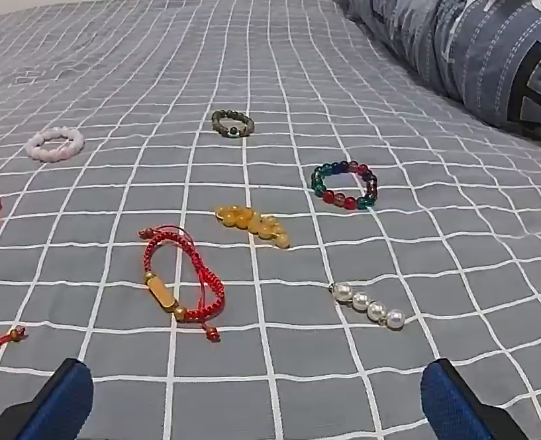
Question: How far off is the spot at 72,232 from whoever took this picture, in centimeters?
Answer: 27.3 centimeters

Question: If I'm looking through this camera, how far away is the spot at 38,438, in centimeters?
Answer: 7.0 centimeters

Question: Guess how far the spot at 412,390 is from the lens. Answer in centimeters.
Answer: 18.8 centimeters

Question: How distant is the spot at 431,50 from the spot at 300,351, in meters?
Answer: 0.619 meters

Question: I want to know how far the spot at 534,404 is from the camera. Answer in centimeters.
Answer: 17.0 centimeters

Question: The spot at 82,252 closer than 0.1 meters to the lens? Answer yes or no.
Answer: No

